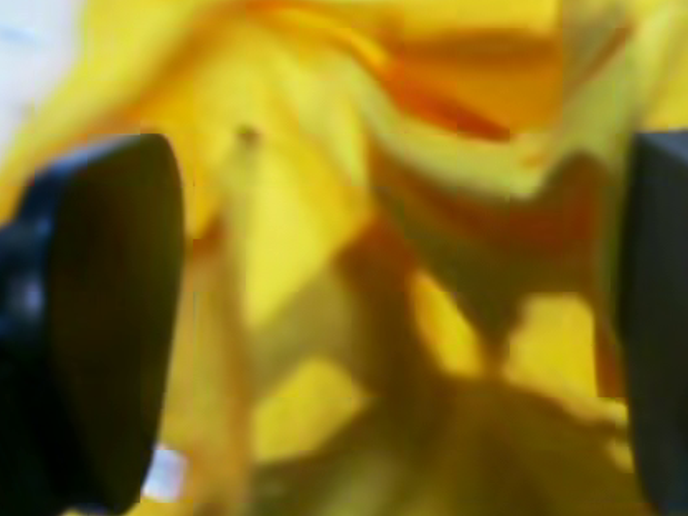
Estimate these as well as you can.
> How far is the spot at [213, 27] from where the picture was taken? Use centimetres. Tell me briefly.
Maybe 19.5 centimeters.
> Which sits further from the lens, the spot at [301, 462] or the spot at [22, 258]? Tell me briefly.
Probably the spot at [301, 462].
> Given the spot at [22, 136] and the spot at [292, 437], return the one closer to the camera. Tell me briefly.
the spot at [292, 437]
